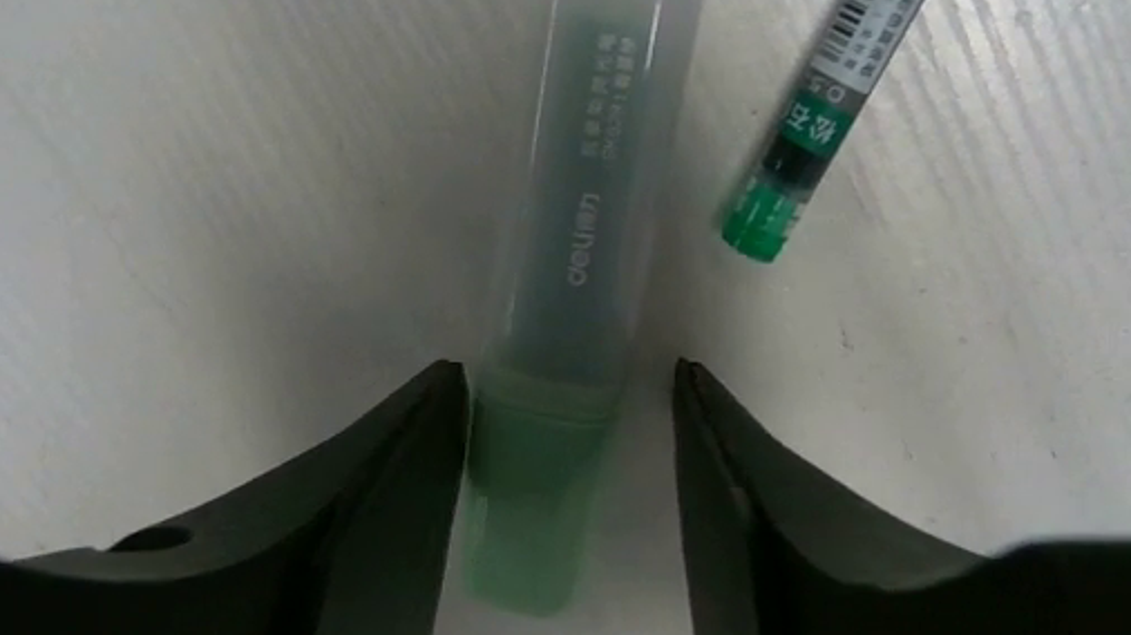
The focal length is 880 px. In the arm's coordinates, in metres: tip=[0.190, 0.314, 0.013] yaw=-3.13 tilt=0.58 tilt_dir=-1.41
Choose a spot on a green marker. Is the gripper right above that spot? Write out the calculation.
Green marker: at (604, 182)
Spot straight below the gripper: (567, 383)
Error right in the image ~ 0.007 m
Error up in the image ~ 0.036 m
Image right, in the arm's axes = (cos(yaw), sin(yaw)) = (cos(-3.13), sin(-3.13)) = (-1.000, -0.012)
Image up, in the arm's axes = (-sin(yaw), cos(yaw)) = (0.012, -1.000)
Move = error right * image right + error up * image up = 0.007 * (-1.000, -0.012) + 0.036 * (0.012, -1.000) = (-0.007, -0.036) m
Goal = tip + move = (0.190, 0.314) + (-0.007, -0.036) = (0.183, 0.278) m
Distance to move = sqrt((-0.007)**2 + (-0.036)**2) = 0.037 m
Lined up (within 0.02 m)? 0.037 >= 0.02, so no
